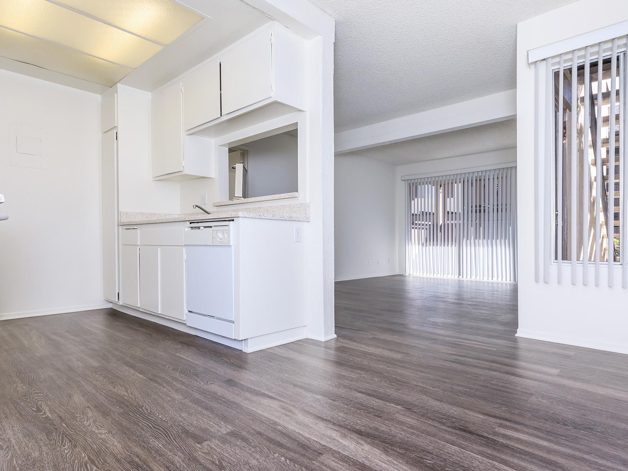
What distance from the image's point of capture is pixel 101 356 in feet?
8.00

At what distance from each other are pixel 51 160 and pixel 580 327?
475 centimetres

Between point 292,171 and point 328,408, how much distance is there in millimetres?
3232

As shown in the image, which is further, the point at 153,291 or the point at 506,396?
the point at 153,291

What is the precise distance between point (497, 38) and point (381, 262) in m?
5.40

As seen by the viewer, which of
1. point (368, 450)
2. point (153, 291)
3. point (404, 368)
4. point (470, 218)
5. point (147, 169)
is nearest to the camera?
point (368, 450)

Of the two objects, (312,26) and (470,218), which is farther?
(470,218)

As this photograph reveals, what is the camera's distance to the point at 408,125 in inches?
208

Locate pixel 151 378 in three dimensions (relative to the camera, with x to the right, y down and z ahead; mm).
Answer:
(-844, 741, 2046)

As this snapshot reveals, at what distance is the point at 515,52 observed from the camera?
346 centimetres

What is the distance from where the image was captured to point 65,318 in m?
3.66

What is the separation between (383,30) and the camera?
3152mm

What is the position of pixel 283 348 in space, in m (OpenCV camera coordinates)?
(-0.21, 0.76, 2.64)

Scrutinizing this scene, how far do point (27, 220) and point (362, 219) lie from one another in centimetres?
534

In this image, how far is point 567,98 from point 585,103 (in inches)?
5.2

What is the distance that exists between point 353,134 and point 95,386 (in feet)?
16.2

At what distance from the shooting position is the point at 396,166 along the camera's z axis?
868 centimetres

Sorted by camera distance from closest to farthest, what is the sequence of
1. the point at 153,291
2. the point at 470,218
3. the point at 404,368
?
the point at 404,368, the point at 153,291, the point at 470,218

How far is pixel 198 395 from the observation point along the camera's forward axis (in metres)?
1.82

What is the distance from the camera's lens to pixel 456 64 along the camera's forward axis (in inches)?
147

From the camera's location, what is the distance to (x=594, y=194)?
262 cm

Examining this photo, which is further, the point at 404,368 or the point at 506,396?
the point at 404,368

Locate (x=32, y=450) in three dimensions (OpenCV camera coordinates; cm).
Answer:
(-96, 73, 134)
